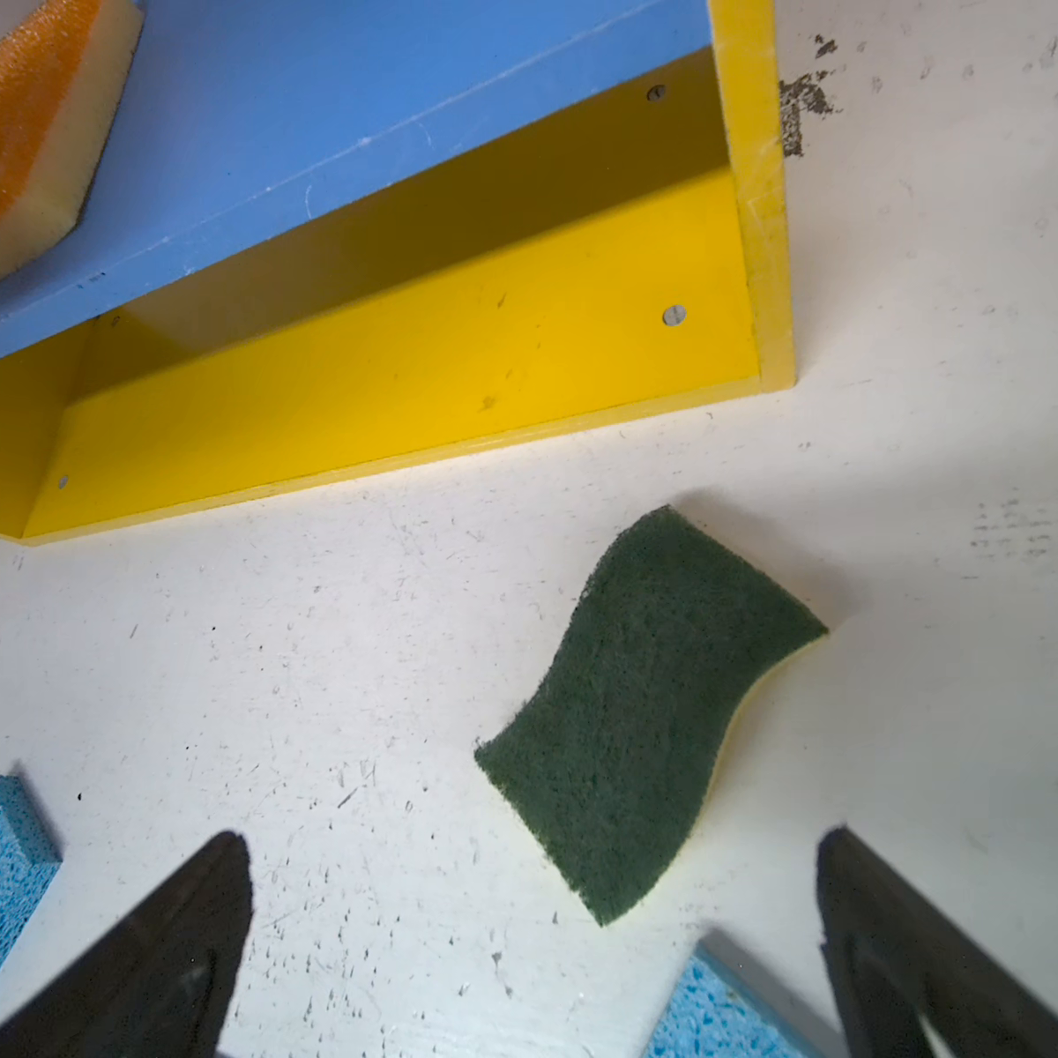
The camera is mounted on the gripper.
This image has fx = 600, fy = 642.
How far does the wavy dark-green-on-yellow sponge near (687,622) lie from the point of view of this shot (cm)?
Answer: 19.6 cm
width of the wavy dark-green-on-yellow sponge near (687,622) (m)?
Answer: 0.061 m
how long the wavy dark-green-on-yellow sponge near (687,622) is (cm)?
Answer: 11.0 cm
